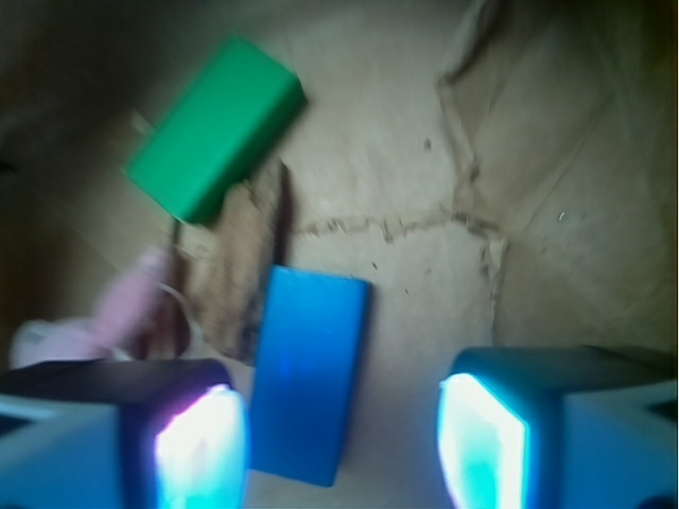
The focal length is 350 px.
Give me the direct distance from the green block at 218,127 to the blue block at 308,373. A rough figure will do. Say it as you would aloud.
Three inches
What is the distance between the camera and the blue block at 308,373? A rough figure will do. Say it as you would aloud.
Four inches
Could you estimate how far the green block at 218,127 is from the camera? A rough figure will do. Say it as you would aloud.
Four inches
